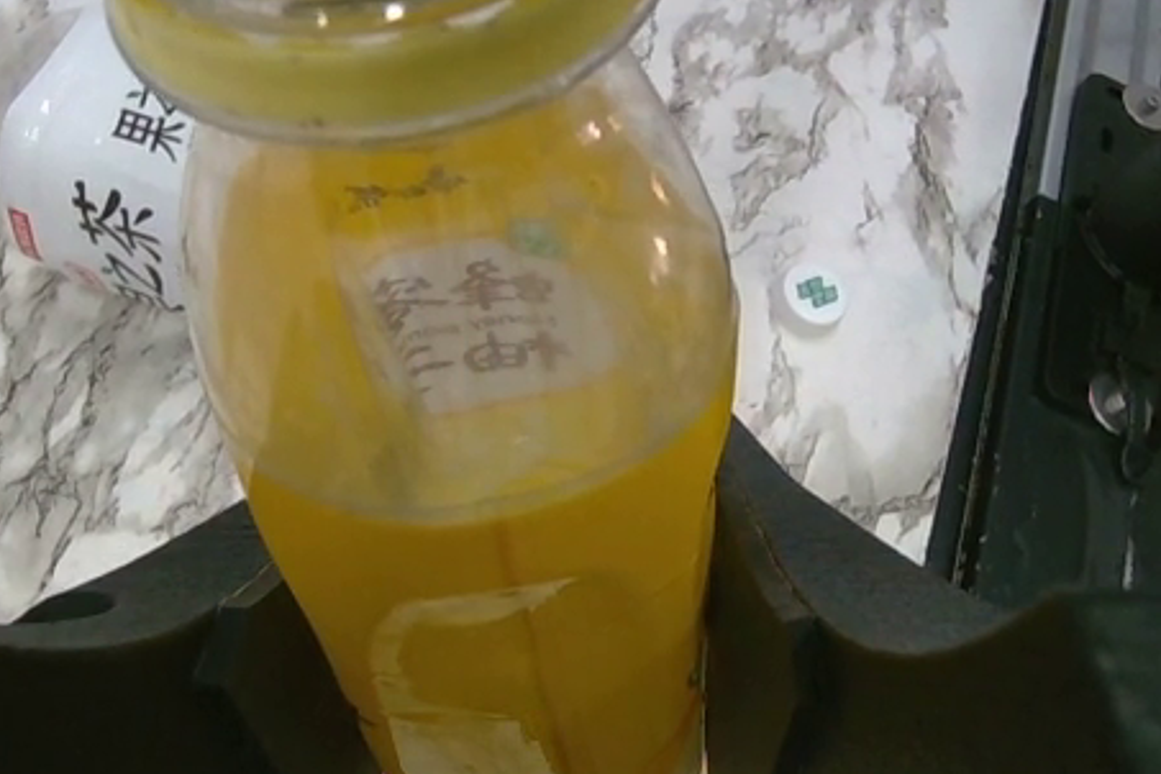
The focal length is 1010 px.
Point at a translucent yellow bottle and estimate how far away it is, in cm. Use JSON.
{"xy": [465, 303], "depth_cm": 7.3}
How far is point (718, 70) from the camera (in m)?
0.470
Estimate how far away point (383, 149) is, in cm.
6.5
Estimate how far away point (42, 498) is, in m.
0.318
